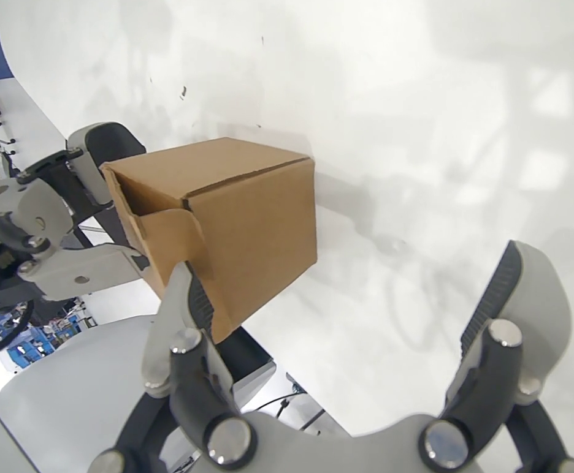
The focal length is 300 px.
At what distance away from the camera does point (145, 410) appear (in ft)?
0.262

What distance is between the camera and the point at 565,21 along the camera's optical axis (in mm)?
77

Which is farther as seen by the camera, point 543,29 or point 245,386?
point 245,386

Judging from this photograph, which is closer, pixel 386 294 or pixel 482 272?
pixel 482 272

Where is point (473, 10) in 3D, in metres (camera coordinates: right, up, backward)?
(0.066, 0.081, -0.093)

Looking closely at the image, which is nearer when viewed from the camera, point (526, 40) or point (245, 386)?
point (526, 40)

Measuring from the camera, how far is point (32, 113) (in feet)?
7.720

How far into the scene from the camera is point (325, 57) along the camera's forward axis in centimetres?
13.9

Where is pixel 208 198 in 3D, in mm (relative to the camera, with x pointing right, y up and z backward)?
(-30, 15, -122)

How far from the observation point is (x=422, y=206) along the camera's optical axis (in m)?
0.136

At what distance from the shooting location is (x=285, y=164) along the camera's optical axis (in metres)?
0.155

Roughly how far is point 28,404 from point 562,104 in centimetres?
53.2

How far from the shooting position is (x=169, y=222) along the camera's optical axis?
0.113m

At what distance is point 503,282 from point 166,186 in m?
0.126

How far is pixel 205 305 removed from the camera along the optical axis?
113 mm

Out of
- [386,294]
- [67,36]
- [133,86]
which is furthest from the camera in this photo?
[67,36]

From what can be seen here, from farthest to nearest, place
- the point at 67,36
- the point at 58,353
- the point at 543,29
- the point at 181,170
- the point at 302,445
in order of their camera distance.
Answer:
1. the point at 58,353
2. the point at 67,36
3. the point at 181,170
4. the point at 543,29
5. the point at 302,445

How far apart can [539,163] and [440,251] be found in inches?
2.27

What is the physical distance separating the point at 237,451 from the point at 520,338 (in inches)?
2.62

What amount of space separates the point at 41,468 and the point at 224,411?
401mm

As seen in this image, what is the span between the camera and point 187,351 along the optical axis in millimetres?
83

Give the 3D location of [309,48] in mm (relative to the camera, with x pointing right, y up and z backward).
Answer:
(12, 92, -142)
